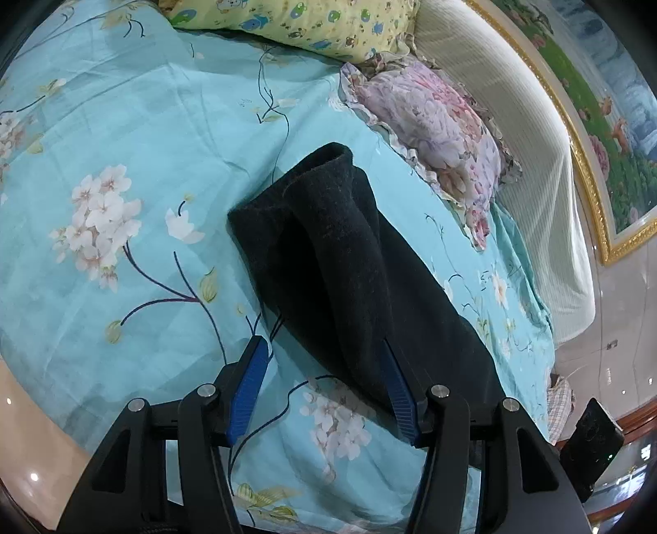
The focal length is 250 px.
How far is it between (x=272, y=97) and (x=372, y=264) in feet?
0.744

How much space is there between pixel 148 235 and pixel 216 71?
18.4 centimetres

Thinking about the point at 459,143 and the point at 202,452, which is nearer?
the point at 202,452

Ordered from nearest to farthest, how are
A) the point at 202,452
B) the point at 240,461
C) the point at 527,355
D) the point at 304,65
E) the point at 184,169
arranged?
1. the point at 202,452
2. the point at 240,461
3. the point at 184,169
4. the point at 304,65
5. the point at 527,355

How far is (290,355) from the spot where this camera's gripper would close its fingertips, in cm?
2.8

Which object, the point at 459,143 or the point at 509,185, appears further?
the point at 509,185

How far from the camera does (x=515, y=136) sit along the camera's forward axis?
41.2 centimetres

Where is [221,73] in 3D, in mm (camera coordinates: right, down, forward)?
(-100, -199, 174)

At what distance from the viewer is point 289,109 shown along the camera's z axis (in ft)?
0.687

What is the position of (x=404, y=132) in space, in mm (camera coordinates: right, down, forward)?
(147, -263, 392)

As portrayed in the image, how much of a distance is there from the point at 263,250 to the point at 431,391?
11.4 cm

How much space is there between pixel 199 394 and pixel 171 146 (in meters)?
0.155

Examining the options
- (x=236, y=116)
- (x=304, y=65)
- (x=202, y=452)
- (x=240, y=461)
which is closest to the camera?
(x=202, y=452)

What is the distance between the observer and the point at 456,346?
23.2cm

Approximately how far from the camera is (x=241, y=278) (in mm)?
142

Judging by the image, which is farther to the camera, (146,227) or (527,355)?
(527,355)

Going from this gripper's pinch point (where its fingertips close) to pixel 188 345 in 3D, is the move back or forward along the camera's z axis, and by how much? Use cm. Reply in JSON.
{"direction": "back", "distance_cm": 1.9}

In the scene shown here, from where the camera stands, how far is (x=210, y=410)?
69 mm

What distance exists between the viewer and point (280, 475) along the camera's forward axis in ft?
0.367

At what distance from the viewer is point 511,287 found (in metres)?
0.585

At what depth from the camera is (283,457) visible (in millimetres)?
117

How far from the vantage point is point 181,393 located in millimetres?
101

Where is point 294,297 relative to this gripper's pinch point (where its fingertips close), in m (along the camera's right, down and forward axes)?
(-0.017, -0.023, 0.016)

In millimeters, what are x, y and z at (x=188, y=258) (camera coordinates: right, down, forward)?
(-74, -10, 126)

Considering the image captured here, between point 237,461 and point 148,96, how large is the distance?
0.806 ft

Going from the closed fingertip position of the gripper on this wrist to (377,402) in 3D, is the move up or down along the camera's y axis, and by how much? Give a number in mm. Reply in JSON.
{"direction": "down", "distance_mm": 59}

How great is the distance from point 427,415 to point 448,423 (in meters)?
0.010
